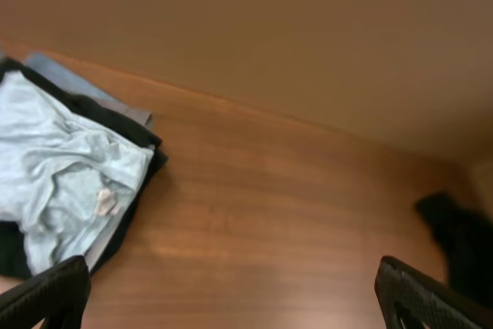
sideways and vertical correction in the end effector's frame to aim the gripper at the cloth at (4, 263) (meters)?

0.270 to the left; 0.181 down

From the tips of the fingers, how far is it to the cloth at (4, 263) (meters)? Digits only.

0.374

